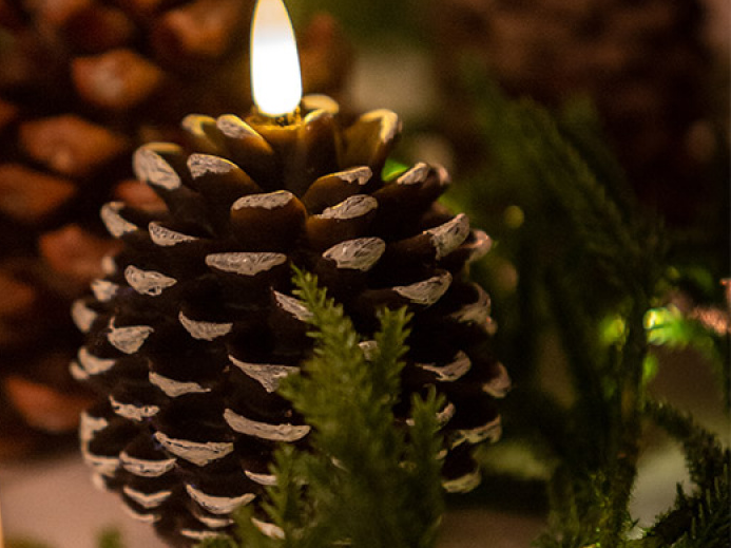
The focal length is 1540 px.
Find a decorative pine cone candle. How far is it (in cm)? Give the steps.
Pixel: (248, 319)
Edge pixels: (83, 454), (442, 171)
Size in pixels = √((442 - 83)² + (454 - 171)²) = 457 px
True size ≈ 8.3 cm
Distance = focal length × true size / size in pixels = 1540 × 8.3 / 457 = 28.0 cm
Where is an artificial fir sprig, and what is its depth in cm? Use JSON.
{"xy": [352, 512], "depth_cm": 25.0}
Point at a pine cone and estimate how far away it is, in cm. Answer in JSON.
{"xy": [53, 153], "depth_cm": 32.8}
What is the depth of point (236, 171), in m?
0.278
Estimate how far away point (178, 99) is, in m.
0.338
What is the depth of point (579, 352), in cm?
30.7
